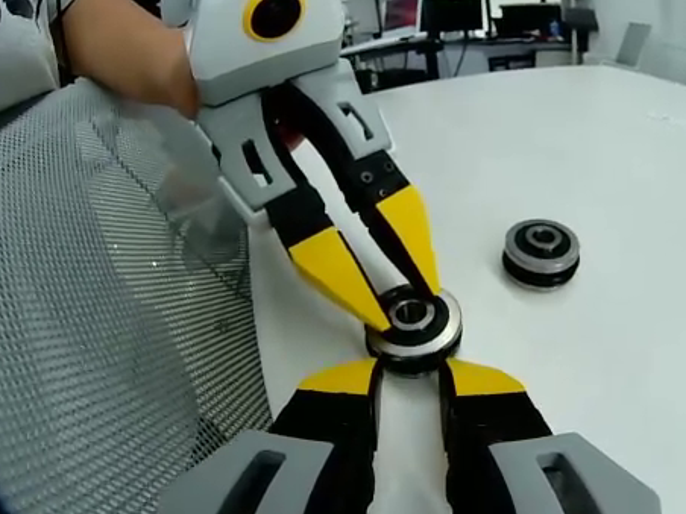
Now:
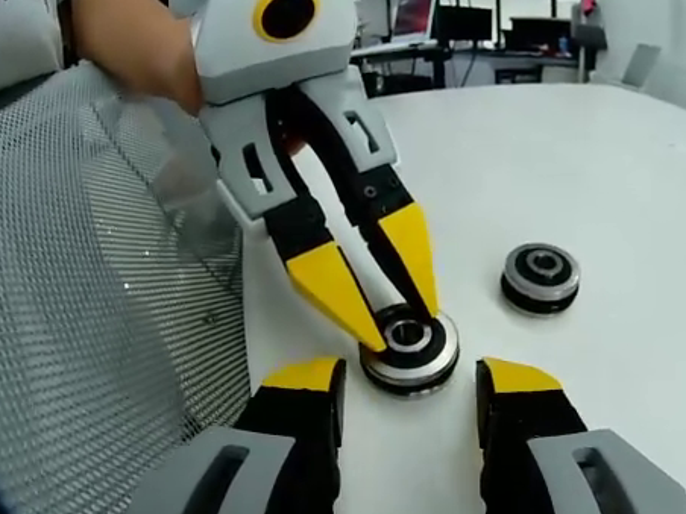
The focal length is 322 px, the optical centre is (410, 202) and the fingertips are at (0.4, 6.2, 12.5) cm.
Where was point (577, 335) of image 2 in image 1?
[578, 308]
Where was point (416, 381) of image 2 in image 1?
[421, 357]
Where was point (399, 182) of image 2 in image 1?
[395, 167]
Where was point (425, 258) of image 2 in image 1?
[425, 239]
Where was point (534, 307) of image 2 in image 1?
[536, 280]
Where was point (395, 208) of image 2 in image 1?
[392, 191]
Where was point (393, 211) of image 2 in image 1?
[391, 194]
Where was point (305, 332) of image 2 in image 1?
[313, 320]
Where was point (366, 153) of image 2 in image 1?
[361, 141]
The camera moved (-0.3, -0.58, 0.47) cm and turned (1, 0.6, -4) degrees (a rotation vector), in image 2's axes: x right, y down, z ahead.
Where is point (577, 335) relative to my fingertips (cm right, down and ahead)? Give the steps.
Same point in image 1: (578, 308)
Lens distortion: too large to triangulate
Depth by eye ≈ 13.3 cm
Right of the camera ≈ 8.2 cm
Down from the camera ≈ 6.5 cm
From the fingertips = (right, down, depth) - fingertips = (8.2, 6.5, 13.3) - (0.4, 6.2, 12.5) = (7.8, 0.3, 0.8) cm
If I closed now, would that point be between the fingertips? no
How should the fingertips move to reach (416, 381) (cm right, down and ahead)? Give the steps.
Same point in image 1: (421, 357)
Lens distortion: too large to triangulate
Depth by eye ≈ 10.8 cm
Right of the camera ≈ 0.2 cm
Down from the camera ≈ 6.7 cm
From the fingertips = (right, down, depth) - fingertips = (0.2, 6.7, 10.8) - (0.4, 6.2, 12.5) = (-0.2, 0.5, -1.7) cm
If I closed now, would that point be between the fingertips? yes
